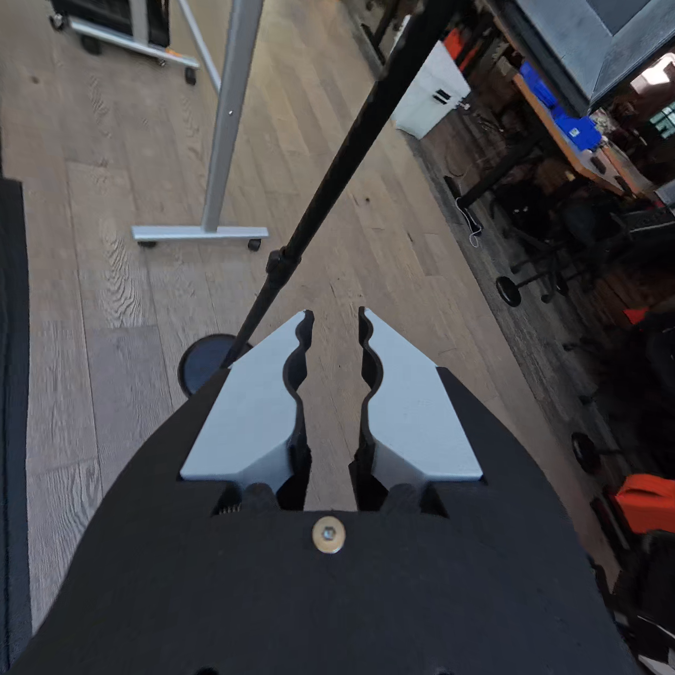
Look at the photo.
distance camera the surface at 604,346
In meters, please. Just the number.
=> 2.598
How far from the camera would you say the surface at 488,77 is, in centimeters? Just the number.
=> 454.8
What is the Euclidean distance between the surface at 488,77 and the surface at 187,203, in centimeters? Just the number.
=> 588.3
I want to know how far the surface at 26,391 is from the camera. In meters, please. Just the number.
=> 0.656
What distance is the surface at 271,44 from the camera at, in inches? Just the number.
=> 69.9
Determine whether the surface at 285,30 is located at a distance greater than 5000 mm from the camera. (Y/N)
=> N
